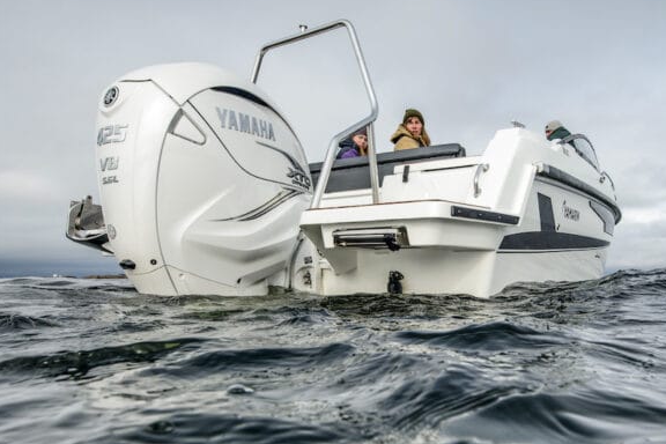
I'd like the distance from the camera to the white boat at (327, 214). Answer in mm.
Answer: About 4648 millimetres
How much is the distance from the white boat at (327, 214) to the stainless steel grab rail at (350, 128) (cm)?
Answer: About 63.5 centimetres
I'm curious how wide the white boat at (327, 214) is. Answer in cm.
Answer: About 204.0 centimetres
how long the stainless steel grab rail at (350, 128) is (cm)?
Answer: About 133.4 centimetres
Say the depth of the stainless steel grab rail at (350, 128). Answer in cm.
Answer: About 470.0 centimetres
